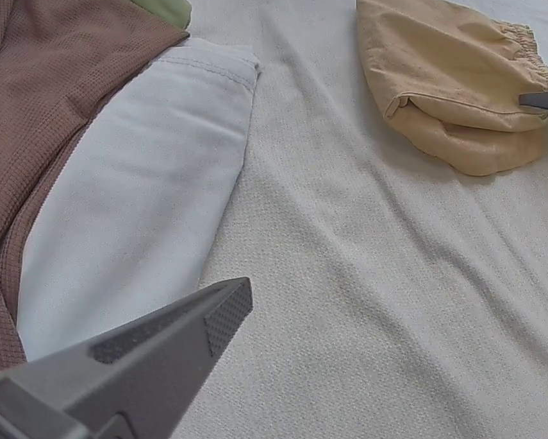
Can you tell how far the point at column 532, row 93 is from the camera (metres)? Approx. 0.254 metres.
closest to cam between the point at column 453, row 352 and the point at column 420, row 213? The point at column 453, row 352.
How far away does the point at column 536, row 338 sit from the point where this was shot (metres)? Approx. 0.199 metres.
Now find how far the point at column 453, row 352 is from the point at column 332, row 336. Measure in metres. Approx. 0.080 metres.
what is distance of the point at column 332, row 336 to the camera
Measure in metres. Approx. 0.200 metres.
